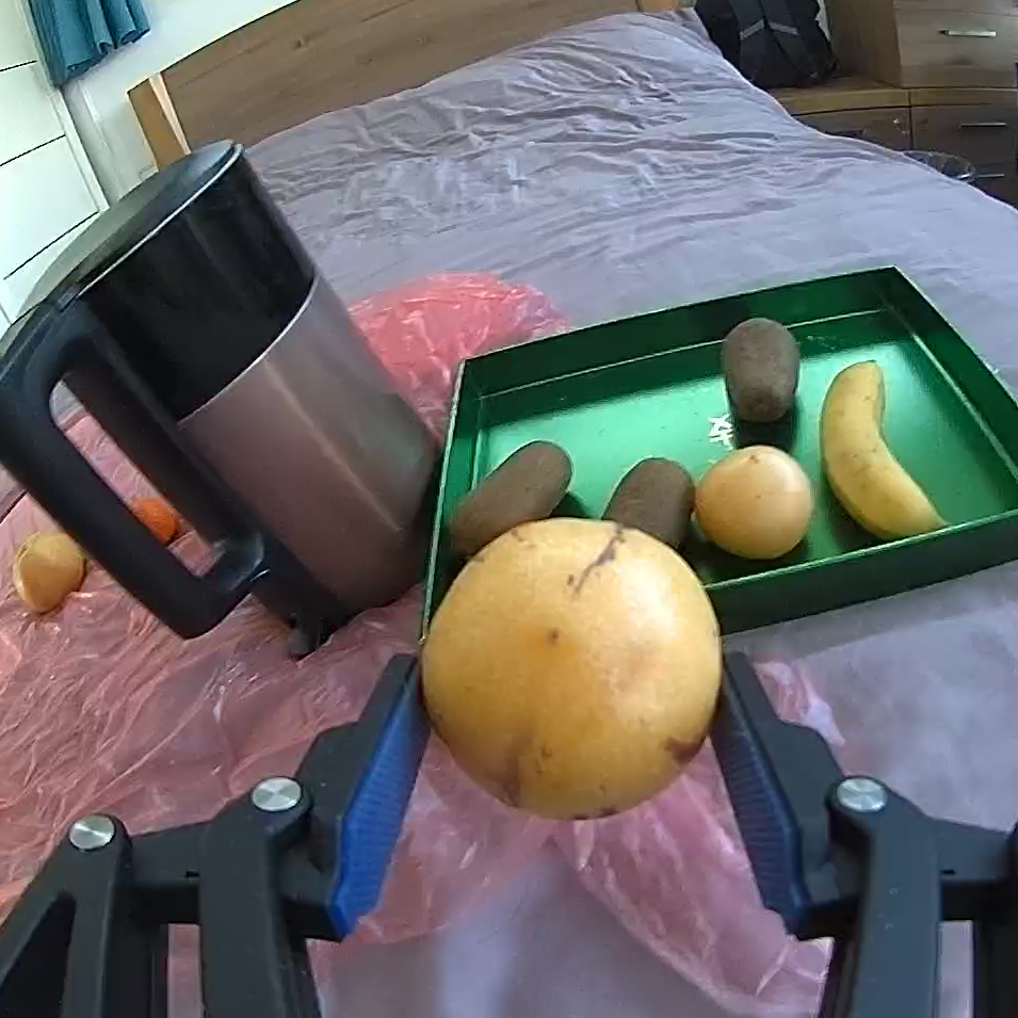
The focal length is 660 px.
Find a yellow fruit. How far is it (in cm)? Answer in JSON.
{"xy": [571, 655], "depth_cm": 9.6}
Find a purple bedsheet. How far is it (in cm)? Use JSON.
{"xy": [518, 1015], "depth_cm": 16.5}
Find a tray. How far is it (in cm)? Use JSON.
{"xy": [630, 390], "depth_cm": 40.0}
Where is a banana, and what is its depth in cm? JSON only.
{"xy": [873, 486], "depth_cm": 26.5}
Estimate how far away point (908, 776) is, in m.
0.19
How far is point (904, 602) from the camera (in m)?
0.24
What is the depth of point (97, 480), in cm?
19.3
